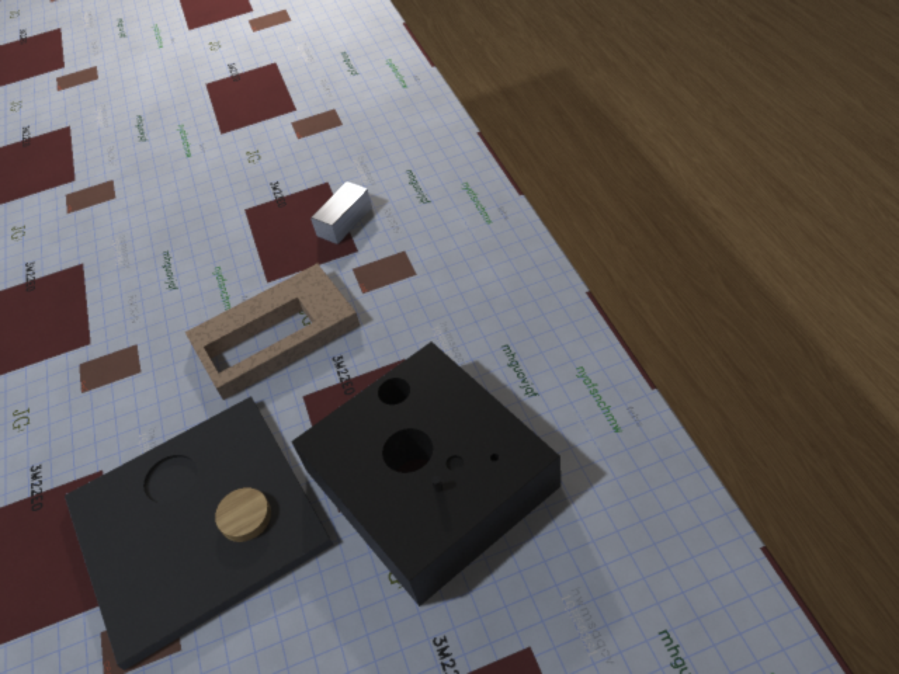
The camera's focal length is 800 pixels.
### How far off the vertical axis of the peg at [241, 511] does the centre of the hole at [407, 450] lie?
124 mm

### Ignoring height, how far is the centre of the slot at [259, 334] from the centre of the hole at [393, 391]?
150 mm

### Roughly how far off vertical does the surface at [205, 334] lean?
89°

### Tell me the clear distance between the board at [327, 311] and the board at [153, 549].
18 mm

